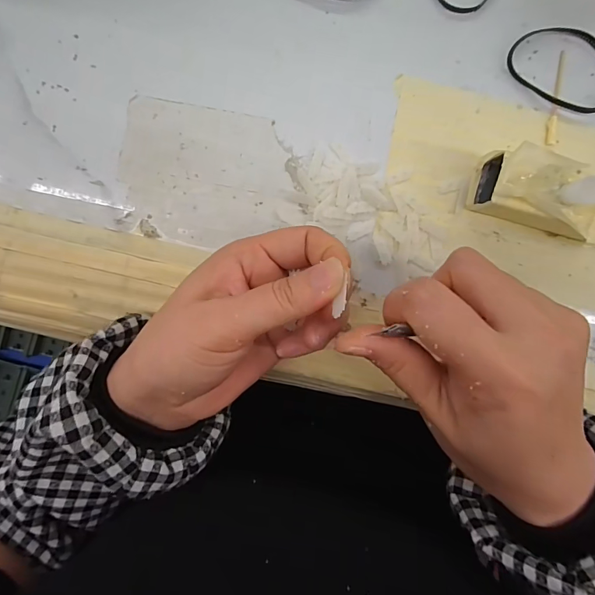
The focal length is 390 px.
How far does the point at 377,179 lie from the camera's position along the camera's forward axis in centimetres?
23.3

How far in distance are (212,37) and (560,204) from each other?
226 millimetres

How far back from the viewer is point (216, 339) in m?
0.162

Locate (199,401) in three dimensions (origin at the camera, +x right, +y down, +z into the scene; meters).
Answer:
(-0.047, 0.049, 0.196)

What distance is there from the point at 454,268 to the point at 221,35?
0.654ft

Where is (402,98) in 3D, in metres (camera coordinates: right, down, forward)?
(0.065, -0.124, 0.228)

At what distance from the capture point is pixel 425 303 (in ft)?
0.479

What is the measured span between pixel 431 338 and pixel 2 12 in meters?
0.310

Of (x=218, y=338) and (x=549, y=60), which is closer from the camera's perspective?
(x=218, y=338)

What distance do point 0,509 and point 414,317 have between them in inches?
10.68

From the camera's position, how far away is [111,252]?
0.779 feet

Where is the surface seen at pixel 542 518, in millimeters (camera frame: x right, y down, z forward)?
(107, 95, 179)

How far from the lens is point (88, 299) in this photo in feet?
0.787

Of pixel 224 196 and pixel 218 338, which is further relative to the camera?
pixel 224 196

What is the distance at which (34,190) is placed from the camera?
0.238 meters

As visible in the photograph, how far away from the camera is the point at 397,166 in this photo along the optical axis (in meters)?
0.232

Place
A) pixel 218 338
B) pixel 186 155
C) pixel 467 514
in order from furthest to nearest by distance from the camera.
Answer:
pixel 186 155 > pixel 467 514 > pixel 218 338

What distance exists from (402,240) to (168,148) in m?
0.156

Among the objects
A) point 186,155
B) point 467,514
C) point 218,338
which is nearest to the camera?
point 218,338

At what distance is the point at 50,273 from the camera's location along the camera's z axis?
238 mm

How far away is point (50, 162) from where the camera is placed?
0.237 meters

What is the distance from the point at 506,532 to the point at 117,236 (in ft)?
0.872
